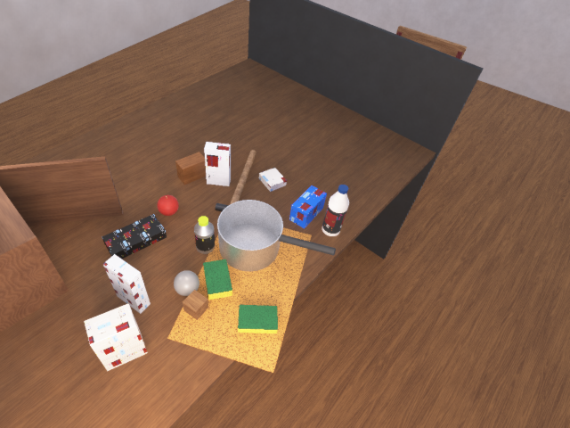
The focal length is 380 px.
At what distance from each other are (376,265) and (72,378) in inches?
66.18

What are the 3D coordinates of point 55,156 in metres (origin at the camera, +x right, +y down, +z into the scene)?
(-0.883, -0.222, 1.438)

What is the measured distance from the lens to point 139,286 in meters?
0.988

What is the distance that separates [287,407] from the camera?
1677 mm

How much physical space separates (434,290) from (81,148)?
6.201 ft

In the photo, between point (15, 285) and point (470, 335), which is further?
point (470, 335)

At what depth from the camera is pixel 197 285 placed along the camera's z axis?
1083 mm

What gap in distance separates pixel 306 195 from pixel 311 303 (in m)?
0.882

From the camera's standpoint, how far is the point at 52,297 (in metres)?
1.049

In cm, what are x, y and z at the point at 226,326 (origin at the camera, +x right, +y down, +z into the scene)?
(-16.2, 31.3, 106.1)

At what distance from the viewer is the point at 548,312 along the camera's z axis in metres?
2.152

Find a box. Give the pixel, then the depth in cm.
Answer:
(217, 163), 134.6 cm

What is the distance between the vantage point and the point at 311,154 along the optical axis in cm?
159.8

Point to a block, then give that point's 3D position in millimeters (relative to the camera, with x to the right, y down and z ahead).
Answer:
(191, 168), at (-340, -166, 1373)

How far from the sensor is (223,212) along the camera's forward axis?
1.190m

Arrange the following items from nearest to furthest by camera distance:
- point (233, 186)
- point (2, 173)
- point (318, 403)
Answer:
1. point (2, 173)
2. point (233, 186)
3. point (318, 403)

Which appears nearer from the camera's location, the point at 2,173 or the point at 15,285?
the point at 15,285

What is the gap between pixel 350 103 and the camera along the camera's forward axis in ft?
6.017

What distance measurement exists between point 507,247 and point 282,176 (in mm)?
1720
